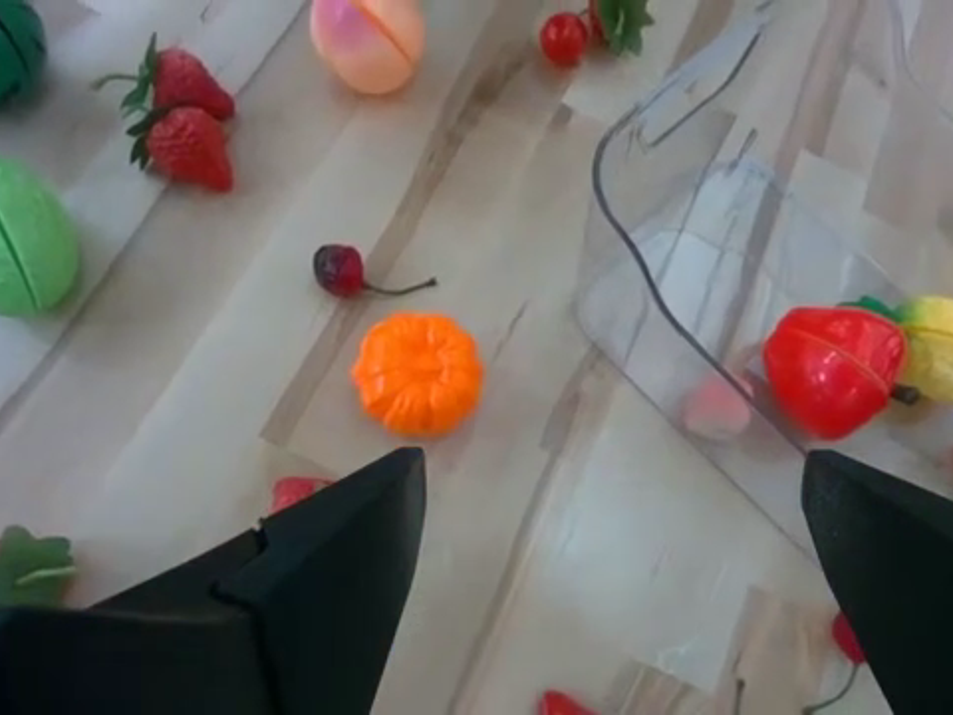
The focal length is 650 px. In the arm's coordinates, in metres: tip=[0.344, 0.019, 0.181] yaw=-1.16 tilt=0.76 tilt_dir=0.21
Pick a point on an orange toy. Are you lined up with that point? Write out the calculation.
Orange toy: pixel (417, 374)
Spot straight below the gripper: (507, 565)
Offset right in the image: about -0.042 m
Offset up in the image: about 0.067 m
Image right, in the arm's axes = (cos(yaw), sin(yaw)) = (cos(-1.16), sin(-1.16)) = (0.399, -0.917)
Image up, in the arm's axes = (-sin(yaw), cos(yaw)) = (0.917, 0.399)
Move = offset right * image right + offset up * image up = -0.042 * (0.399, -0.917) + 0.067 * (0.917, 0.399) = (0.045, 0.065) m
Goal = tip + move = (0.344, 0.019) + (0.045, 0.065) = (0.389, 0.084) m
Distance to move = sqrt(0.045^2 + 0.065^2) = 0.079 m
Lined up (within 0.02 m)? 0.079 >= 0.02, so no
